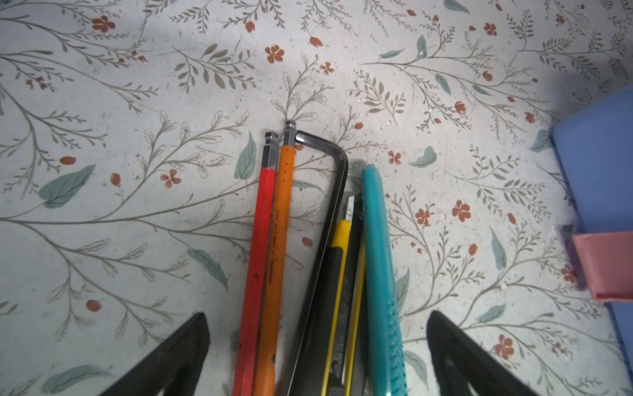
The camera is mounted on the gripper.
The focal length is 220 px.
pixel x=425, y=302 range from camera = 163 mm.
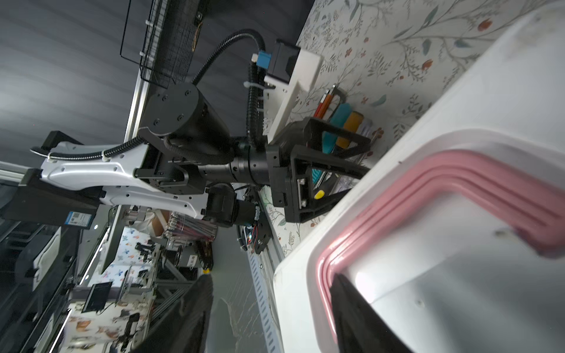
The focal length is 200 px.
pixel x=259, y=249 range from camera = 476 mm.
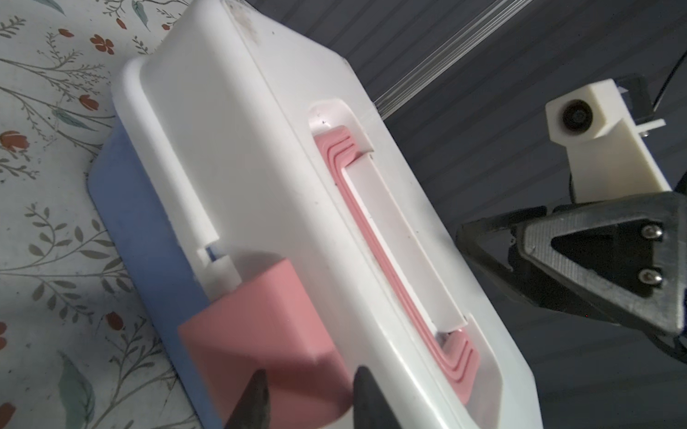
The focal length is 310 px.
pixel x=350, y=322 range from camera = 103 mm.
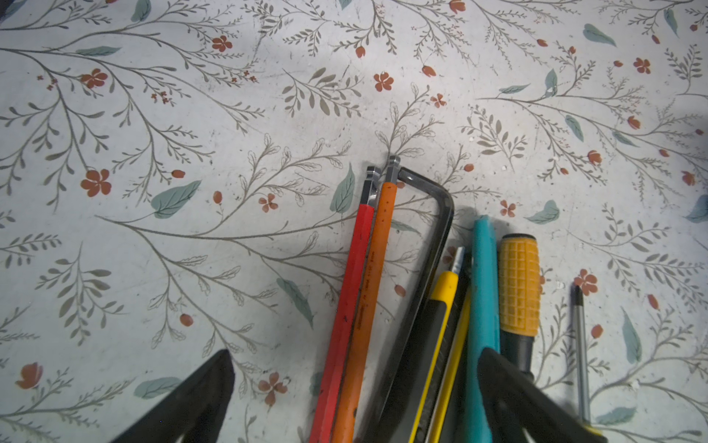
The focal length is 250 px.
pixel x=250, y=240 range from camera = 161 mm.
